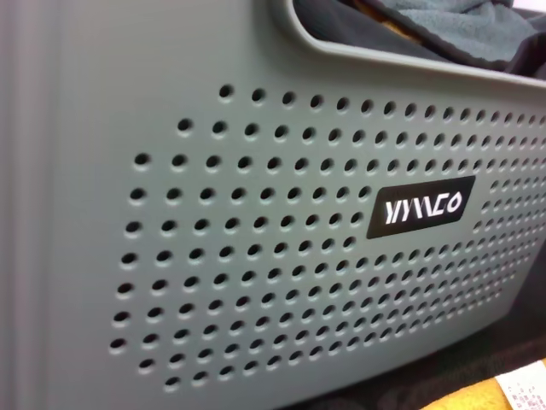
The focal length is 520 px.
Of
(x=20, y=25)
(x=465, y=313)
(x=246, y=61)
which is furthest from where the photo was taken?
(x=465, y=313)

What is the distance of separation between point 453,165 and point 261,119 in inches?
3.72

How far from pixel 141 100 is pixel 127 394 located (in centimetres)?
9.8

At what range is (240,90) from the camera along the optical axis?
0.459 ft

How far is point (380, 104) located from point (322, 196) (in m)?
0.036

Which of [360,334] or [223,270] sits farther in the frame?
[360,334]

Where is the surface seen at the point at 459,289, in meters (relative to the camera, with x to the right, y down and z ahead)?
(0.094, 0.040, 0.255)

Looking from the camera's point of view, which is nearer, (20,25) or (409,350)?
(20,25)

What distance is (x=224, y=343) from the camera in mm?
182

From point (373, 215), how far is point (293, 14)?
0.087 m

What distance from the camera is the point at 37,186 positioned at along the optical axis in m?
0.127

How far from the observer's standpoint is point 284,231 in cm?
17.2

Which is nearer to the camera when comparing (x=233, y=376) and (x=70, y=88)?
(x=70, y=88)

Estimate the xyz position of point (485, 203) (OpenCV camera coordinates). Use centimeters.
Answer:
(9.8, -0.2, 23.7)

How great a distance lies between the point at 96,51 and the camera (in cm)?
11.8

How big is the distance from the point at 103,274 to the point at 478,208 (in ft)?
0.538

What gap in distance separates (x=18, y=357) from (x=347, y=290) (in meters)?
0.117

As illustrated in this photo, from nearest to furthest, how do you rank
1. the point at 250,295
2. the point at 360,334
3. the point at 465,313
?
1. the point at 250,295
2. the point at 360,334
3. the point at 465,313

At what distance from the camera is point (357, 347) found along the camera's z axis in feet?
0.746

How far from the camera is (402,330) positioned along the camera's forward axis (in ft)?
0.802

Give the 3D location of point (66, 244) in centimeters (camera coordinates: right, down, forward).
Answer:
(-5.2, 1.0, 13.6)

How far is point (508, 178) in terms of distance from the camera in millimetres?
234

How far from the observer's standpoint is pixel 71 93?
0.392 feet
